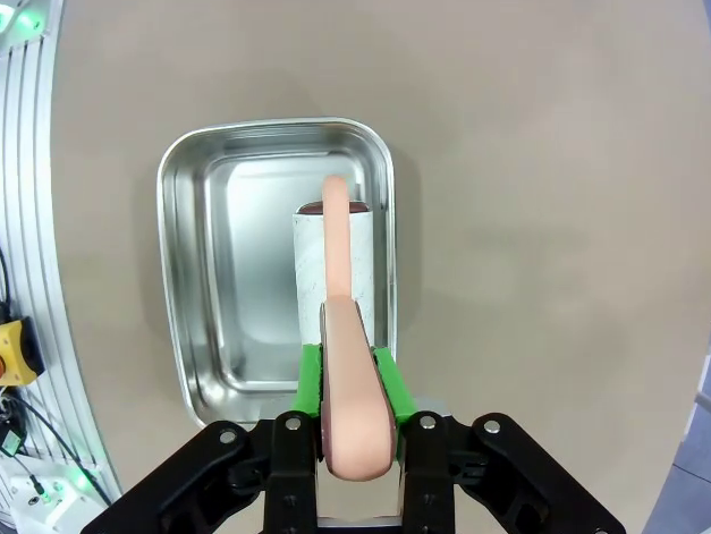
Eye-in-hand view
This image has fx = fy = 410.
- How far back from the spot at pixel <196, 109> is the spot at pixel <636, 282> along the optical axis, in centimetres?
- 4.1 centimeters
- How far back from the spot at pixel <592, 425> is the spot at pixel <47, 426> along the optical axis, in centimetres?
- 12.9 centimeters
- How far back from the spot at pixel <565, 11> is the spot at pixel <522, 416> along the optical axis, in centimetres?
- 5.9 centimeters
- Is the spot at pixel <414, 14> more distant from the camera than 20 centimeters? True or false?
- true
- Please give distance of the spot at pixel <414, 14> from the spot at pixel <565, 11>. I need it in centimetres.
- 12.4 centimeters
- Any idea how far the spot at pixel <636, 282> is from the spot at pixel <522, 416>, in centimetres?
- 14.8 centimeters
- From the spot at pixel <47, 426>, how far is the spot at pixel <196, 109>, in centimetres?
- 51.4 centimeters
